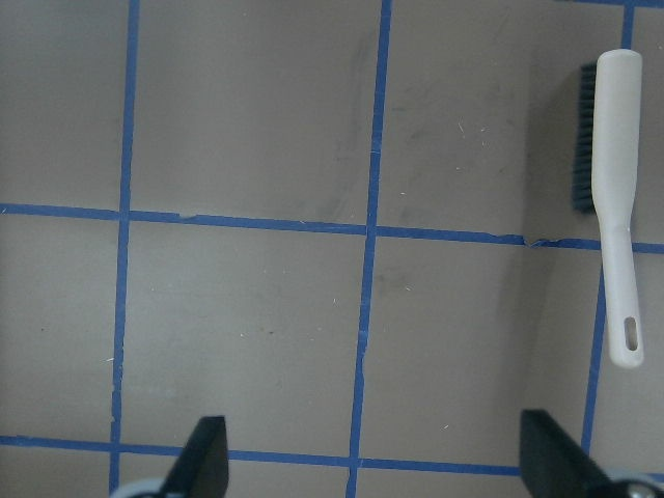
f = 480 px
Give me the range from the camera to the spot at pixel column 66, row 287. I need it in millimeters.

480 mm

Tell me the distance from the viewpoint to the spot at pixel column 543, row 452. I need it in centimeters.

12.9 cm

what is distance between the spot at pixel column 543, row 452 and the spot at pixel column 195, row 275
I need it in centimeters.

40.1 cm

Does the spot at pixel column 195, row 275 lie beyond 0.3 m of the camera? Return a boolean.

true

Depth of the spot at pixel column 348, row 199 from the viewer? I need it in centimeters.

47.4 cm

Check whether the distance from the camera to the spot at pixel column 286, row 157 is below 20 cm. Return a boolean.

false

